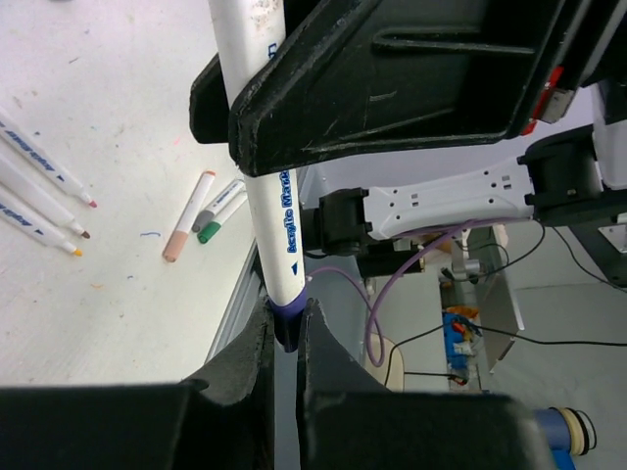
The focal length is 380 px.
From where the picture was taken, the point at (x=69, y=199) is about 26.5cm away.
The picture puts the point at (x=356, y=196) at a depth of 52.8cm.
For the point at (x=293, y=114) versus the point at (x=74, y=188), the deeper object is the point at (x=74, y=188).
